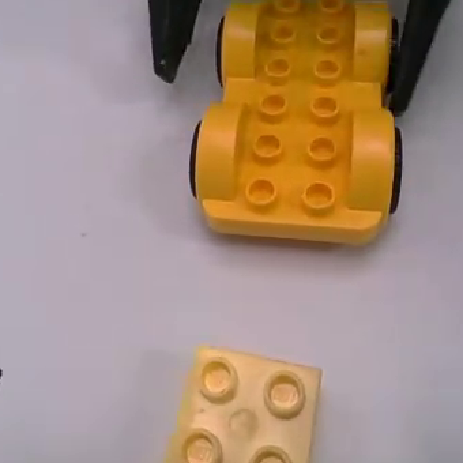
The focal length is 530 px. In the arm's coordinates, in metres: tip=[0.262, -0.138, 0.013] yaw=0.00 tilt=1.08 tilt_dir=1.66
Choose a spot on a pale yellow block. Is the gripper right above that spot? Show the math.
Pale yellow block: at (241, 424)
Going straight down, the gripper lands at: (260, 410)
Offset right in the image ~ -0.005 m
Offset up in the image ~ -0.003 m
Image right, in the arm's axes = (cos(yaw), sin(yaw)) = (cos(0.00), sin(0.00)) = (1.000, 0.000)
Image up, in the arm's axes = (-sin(yaw), cos(yaw)) = (0.000, 1.000)
Move = offset right * image right + offset up * image up = -0.005 * (1.000, 0.000) + (-0.003) * (0.000, 1.000) = (-0.005, -0.003) m
New position = tip + move = (0.262, -0.138) + (-0.005, -0.003) = (0.257, -0.141) m
Distance to move = sqrt((-0.005)**2 + (-0.003)**2) = 0.006 m
Lined up (within 0.02 m)? 0.006 < 0.02, so yes
